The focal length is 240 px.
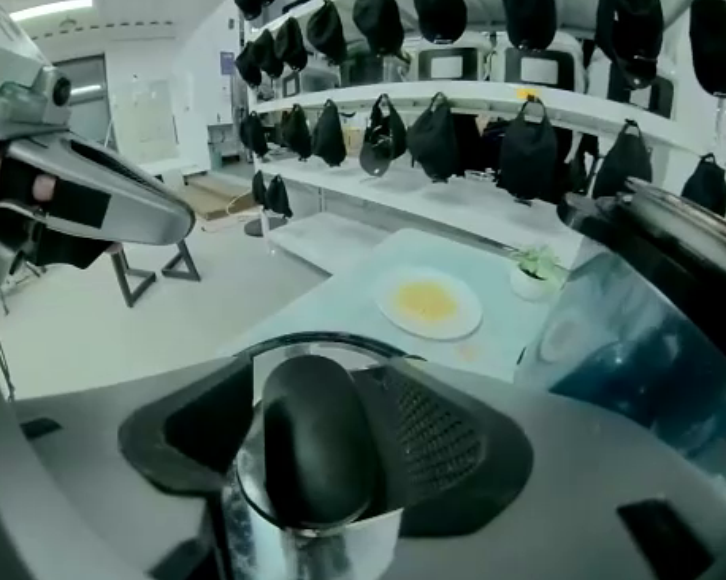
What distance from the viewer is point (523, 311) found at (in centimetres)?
34.2

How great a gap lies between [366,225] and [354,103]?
0.972 m

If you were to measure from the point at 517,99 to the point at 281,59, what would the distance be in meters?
0.954

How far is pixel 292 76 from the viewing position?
0.932m

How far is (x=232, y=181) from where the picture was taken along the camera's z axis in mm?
2781

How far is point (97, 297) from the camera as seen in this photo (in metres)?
1.030

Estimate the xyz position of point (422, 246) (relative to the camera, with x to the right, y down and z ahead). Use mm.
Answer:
(123, -87, 488)

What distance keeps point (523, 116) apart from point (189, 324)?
5.151ft

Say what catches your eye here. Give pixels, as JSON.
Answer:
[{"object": "handle", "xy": [311, 435]}]

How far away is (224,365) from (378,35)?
91.2 centimetres

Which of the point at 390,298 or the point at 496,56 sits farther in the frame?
the point at 496,56

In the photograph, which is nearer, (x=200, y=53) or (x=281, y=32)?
(x=281, y=32)

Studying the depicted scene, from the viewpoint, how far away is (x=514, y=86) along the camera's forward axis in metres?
0.454

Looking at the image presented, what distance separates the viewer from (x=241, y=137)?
1.081 m

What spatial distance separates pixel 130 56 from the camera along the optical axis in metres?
1.362

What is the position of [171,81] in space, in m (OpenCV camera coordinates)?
(-2.825, -3.103, 2.016)

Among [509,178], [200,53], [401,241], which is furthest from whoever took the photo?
[200,53]

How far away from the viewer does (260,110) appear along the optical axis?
1.001 metres
